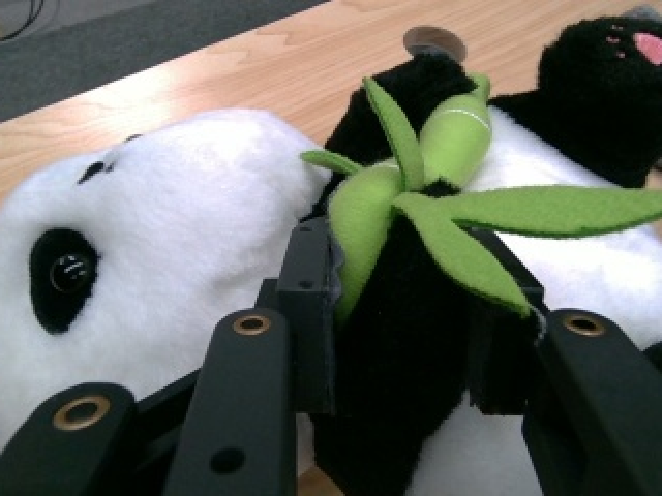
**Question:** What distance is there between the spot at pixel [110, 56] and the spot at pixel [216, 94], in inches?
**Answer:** 45.8 in

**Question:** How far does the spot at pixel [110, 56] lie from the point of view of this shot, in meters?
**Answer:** 1.232 m

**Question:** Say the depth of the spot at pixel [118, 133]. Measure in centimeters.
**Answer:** 26.1 cm

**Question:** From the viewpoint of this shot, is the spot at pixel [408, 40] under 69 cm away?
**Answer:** Yes

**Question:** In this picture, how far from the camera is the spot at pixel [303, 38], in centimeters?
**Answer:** 32.7 cm

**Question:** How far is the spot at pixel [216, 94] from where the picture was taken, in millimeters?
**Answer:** 287 mm

